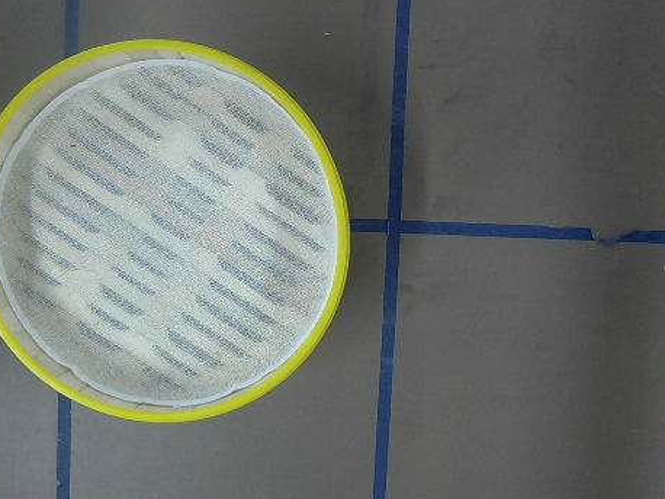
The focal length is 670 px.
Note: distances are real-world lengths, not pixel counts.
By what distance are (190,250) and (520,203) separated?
9.76 inches

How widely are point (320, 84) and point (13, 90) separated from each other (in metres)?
0.22

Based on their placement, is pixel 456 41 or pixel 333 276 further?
pixel 456 41

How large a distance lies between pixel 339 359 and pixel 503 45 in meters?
0.26

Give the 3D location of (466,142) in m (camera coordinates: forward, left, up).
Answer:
(0.507, -0.100, 0.079)

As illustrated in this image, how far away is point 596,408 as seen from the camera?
0.52 metres

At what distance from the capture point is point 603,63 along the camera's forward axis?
0.51 m

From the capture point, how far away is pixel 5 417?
1.650ft

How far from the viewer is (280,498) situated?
0.51 meters

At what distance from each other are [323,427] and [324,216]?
18.3cm

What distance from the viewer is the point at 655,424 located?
520mm

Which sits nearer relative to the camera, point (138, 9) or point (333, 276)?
point (333, 276)

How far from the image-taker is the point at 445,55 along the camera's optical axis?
504 millimetres

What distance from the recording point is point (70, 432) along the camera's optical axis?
0.51 metres

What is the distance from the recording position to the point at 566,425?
0.52 m

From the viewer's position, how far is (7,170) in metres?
0.41

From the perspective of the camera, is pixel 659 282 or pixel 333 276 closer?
pixel 333 276

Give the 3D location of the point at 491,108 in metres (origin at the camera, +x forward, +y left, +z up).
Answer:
(0.506, -0.118, 0.105)

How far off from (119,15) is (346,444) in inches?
14.12

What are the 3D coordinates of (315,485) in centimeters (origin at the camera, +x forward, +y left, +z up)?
(51.3, 1.3, -18.3)

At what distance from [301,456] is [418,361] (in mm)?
116
